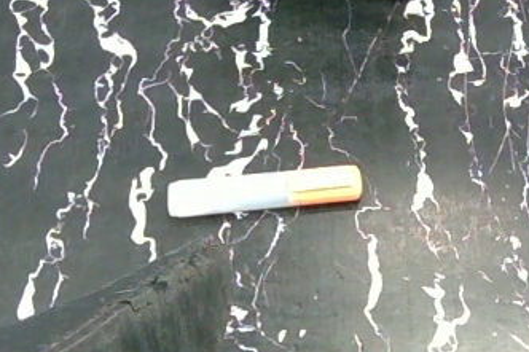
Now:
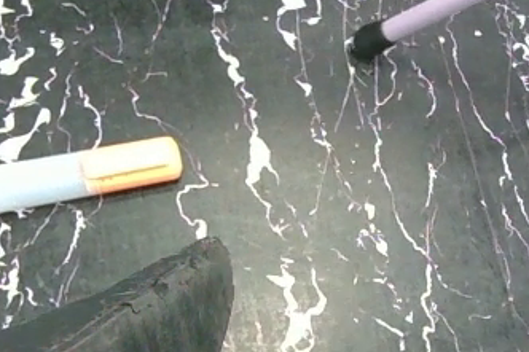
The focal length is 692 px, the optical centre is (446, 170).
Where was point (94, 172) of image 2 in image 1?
[295, 187]
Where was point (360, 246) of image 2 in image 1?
[504, 271]
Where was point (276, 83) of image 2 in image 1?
[444, 131]
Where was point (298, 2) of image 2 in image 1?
[467, 67]
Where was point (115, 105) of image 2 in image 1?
[315, 140]
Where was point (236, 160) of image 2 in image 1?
[405, 189]
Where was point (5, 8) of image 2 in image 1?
[245, 64]
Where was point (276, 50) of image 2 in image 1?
[446, 104]
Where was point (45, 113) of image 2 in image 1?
[264, 142]
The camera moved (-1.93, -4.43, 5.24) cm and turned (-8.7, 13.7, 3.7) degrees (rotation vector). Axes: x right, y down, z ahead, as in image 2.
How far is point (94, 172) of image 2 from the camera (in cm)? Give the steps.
Same point in image 1: (295, 187)
Lens distortion: small
Without the rotation = (295, 187) rotated by (8.7, -13.7, -3.7) degrees = (104, 94)
Parallax in y = 94 - 172 = -78 px
Pixels from centre = 94 - 170 = -76 px
Depth = (focal length * move down - pixels from centre * move ahead) / parallax = (692 * (-4.43) - (-76) * 5.24) / (-78) = (-3065.56 - (-398.24)) / (-78) = -2667.32 / (-78) = 34.2 cm
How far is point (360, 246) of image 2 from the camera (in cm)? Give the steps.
Same point in image 1: (504, 271)
Lens distortion: small
Without the rotation = (504, 271) rotated by (8.7, -13.7, -3.7) degrees = (341, 167)
Parallax in y = 167 - 246 = -79 px
Pixels from centre = 167 - 170 = -3 px
Depth = (focal length * move down - pixels from centre * move ahead) / parallax = (692 * (-4.43) - (-3) * 5.24) / (-79) = (-3065.56 - (-15.72)) / (-79) = -3049.84 / (-79) = 38.6 cm
